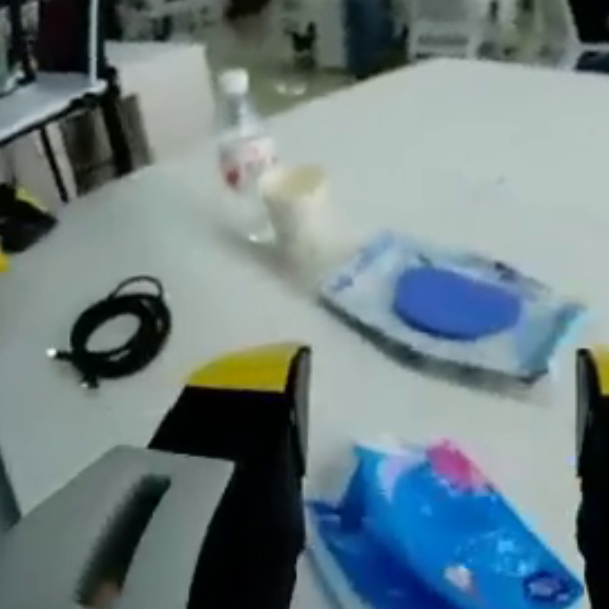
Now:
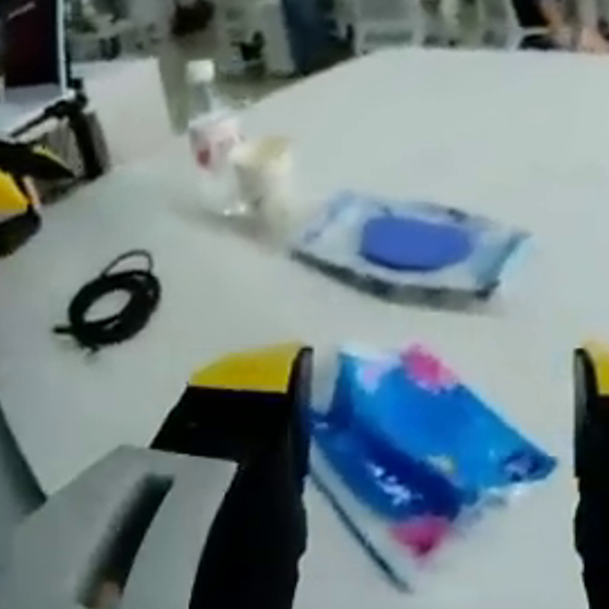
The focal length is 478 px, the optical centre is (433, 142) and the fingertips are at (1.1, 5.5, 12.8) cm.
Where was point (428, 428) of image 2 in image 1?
[448, 532]
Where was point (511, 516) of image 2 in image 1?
out of view
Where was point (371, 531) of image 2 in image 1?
out of view
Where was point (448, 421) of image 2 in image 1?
[471, 527]
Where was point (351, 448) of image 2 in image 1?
[363, 551]
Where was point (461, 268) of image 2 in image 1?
[504, 342]
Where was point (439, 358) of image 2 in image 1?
[469, 455]
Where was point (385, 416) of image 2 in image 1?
[402, 518]
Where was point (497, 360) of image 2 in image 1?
[535, 459]
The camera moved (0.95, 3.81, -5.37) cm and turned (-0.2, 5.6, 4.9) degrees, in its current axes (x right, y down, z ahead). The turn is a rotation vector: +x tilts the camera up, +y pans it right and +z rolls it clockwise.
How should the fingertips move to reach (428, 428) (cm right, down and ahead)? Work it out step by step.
Match in image 1: (448, 532)
Lens distortion: too large to triangulate
Depth by eye ~ 23.4 cm
Right of the camera ~ -0.3 cm
Down from the camera ~ 16.1 cm
From the fingertips = (right, down, depth) - fingertips = (-0.3, 16.1, 23.4) - (1.1, 5.5, 12.8) = (-1.4, 10.6, 10.6) cm
Between the fingers? no
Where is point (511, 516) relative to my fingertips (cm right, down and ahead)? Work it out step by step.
Match in image 1: out of view, so can't triangulate
Depth by eye ~ 18.7 cm
Right of the camera ~ 4.0 cm
Down from the camera ~ 19.2 cm
From the fingertips = (right, down, depth) - fingertips = (4.0, 19.2, 18.7) - (1.1, 5.5, 12.8) = (2.9, 13.7, 5.9) cm
Between the fingers? no
